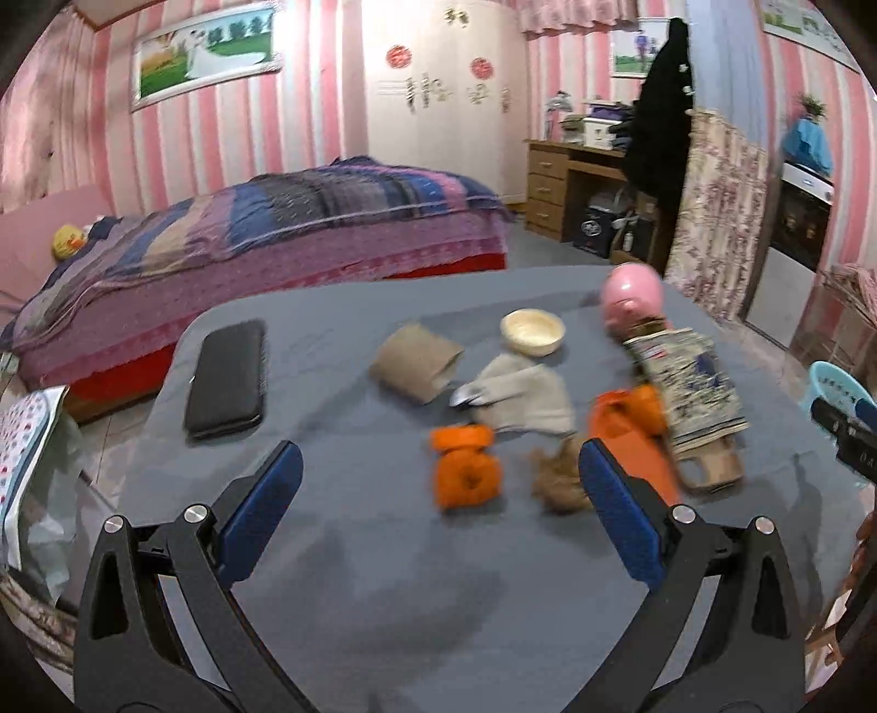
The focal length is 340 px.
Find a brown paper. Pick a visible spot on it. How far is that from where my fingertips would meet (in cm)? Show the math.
Where the fingertips would meet: pixel (437, 437), depth ≈ 13.1 cm
Brown paper: pixel (415, 362), depth ≈ 26.3 cm
Ahead = object depth - fingertip depth = 26.3 - 13.1 = 13.2 cm
Right of the fingertips ≈ -1.7 cm
Down from the fingertips ≈ -2.4 cm
Distance = sqrt(ahead^2 + right^2 + down^2) = sqrt(13.2^2 + (-1.7)^2 + (-2.4)^2) = 13.5 cm
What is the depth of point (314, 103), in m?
2.163
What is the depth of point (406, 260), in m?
1.171
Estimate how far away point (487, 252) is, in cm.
131.6
